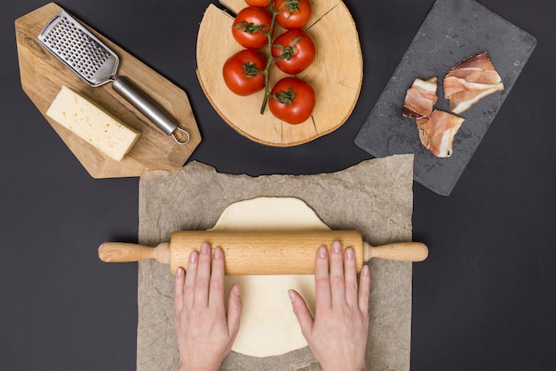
Prompt: Give an estimate of the distance between the rolling pin at pixel (261, 249) and the slice of prosciutto at pixel (471, 82).
Response: roughly 38.8 centimeters

Prompt: How much does the rolling pin measure along its longest side?
Response: roughly 44.6 centimeters

Prompt: need width of the slice of prosciutto at pixel (471, 82)
Response: roughly 6.1 centimeters

Prompt: How far does the metal cheese grater extend at its longest?
Response: roughly 25.5 centimeters

Prompt: What's the actual width across the block of cheese?
Response: roughly 4.8 centimeters

Prompt: Give the true size of the pizza dough along its longest axis.
Response: roughly 22.4 centimeters

Prompt: Tell me how wide the rolling pin is.
Response: roughly 5.4 centimeters

Prompt: From the image, estimate how long the block of cheese really is.
Response: roughly 12.4 centimeters

